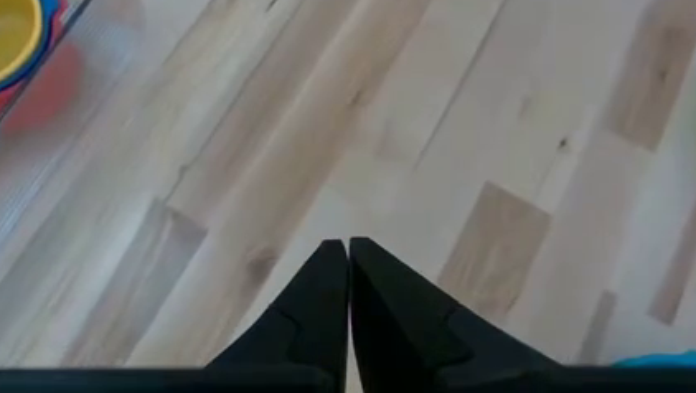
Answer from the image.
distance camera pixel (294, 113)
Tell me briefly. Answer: 0.344 m or so.
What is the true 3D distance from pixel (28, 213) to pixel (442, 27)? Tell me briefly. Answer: Just about 0.296 m.
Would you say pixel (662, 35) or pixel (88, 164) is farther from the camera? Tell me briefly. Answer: It's pixel (662, 35).
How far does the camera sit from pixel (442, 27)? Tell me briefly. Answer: It's about 0.375 m away.
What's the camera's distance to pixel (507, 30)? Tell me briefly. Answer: 0.381 m.
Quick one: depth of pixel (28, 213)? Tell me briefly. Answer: Estimated at 0.304 m.
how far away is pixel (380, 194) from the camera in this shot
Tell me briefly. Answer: I'd estimate 0.338 m.
